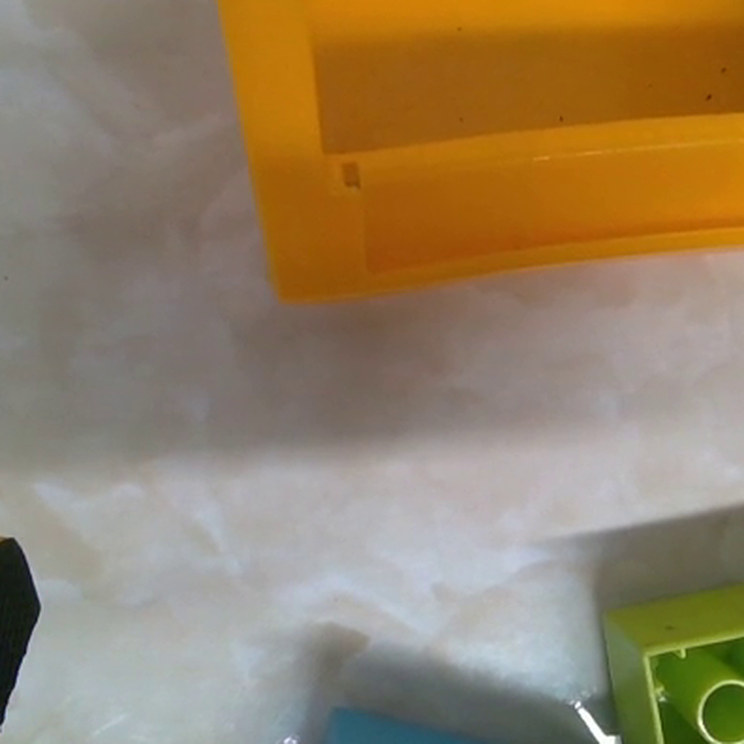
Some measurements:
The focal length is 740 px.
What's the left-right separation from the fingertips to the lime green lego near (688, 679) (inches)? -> My estimate is 2.2 in to the right.
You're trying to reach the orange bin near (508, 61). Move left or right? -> It's right for the orange bin.
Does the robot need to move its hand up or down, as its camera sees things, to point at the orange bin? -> Shift up.
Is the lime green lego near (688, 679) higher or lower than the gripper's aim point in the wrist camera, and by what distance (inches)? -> Moving 2.0 in down aligns it.
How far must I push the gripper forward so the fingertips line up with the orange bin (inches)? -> Roughly 3.7 in.
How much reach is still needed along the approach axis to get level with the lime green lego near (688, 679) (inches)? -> 1.0 in from the fingertips.
